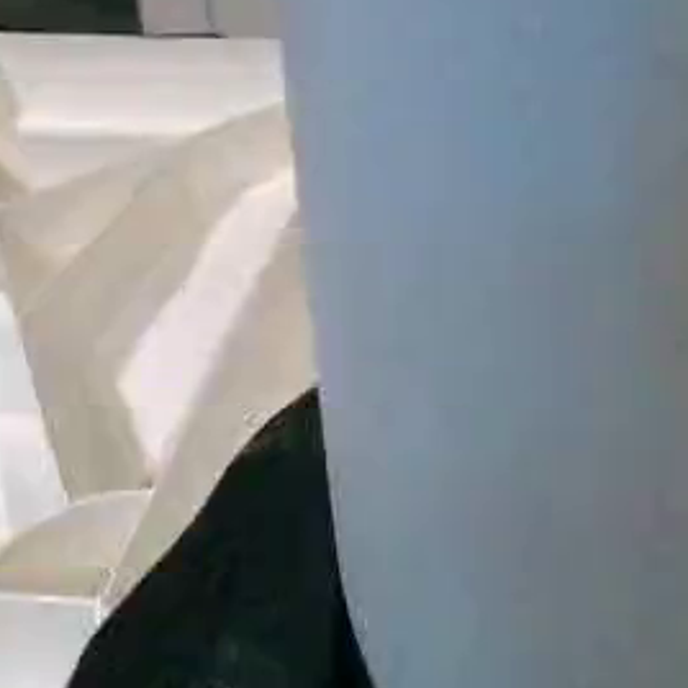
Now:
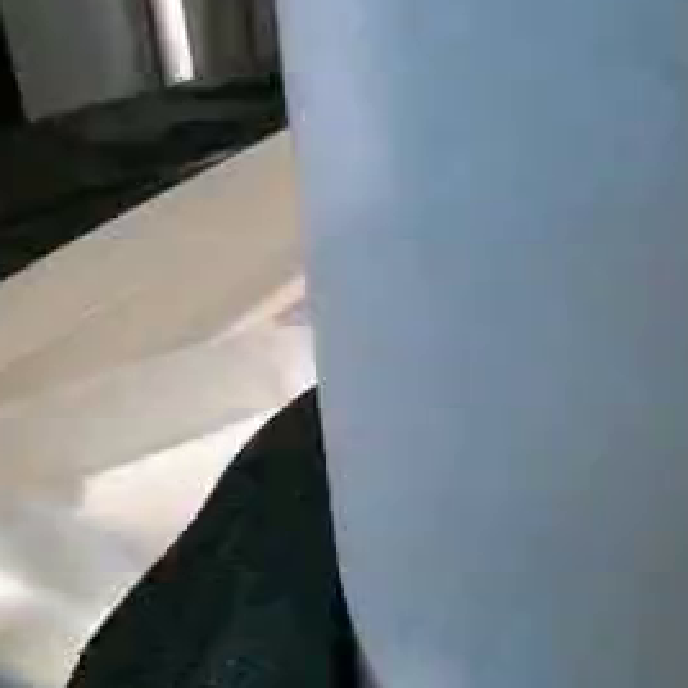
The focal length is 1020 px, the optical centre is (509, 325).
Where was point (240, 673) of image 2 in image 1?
on the gripper
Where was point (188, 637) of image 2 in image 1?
on the gripper
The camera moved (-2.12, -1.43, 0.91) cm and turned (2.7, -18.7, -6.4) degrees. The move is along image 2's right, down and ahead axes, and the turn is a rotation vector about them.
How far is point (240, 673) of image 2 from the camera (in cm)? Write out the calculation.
Same point in image 1: it moves with the camera, so can't triangulate
Depth ≈ 6.4 cm
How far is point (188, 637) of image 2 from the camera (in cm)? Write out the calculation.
Same point in image 1: it moves with the camera, so can't triangulate
Depth ≈ 6.6 cm
